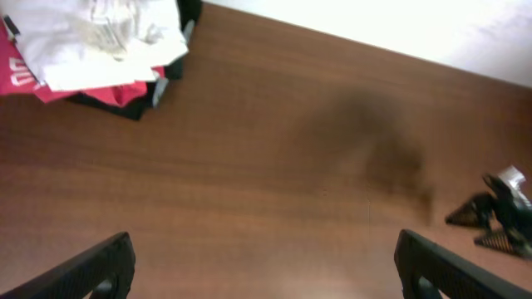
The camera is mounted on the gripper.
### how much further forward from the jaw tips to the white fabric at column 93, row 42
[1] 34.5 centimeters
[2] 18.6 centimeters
1

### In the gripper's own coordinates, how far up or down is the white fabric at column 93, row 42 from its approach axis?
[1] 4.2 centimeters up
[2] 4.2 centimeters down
1

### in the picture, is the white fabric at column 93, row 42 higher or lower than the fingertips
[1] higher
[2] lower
1

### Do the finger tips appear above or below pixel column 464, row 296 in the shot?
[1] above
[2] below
1

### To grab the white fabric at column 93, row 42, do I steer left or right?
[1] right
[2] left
2

